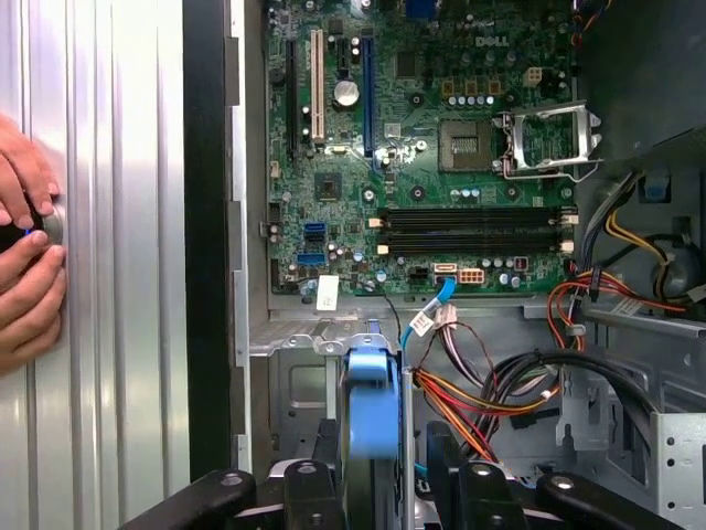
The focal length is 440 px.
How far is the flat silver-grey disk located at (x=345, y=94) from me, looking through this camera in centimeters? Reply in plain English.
Relative to the camera, the flat silver-grey disk located at (x=345, y=94) sits at a depth of 34.3 centimeters.

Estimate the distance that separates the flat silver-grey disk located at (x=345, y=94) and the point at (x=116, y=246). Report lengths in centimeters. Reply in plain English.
From the flat silver-grey disk located at (x=345, y=94) to the point at (x=116, y=246) it is 23.2 centimeters.

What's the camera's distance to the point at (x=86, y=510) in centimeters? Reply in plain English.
From the viewpoint of this photo, the point at (x=86, y=510) is 37.3 centimeters away.

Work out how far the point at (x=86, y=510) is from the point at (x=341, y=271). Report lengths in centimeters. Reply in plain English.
The vector from the point at (x=86, y=510) to the point at (x=341, y=271) has a length of 30.4 centimeters.

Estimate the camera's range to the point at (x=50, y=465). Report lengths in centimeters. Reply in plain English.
The picture puts the point at (x=50, y=465) at a depth of 37.3 centimeters.

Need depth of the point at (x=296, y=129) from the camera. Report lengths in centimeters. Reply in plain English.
The point at (x=296, y=129) lies at roughly 34.5 centimeters from the camera.

